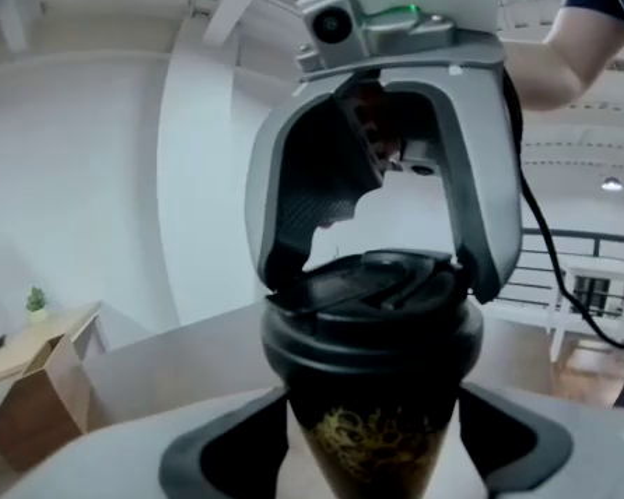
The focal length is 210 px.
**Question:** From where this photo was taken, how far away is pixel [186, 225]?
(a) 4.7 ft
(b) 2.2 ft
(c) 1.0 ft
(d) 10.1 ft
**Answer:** a

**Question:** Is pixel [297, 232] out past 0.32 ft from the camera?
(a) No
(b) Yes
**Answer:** b

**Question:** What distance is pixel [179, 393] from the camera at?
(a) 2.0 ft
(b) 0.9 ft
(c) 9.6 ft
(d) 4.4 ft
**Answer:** b

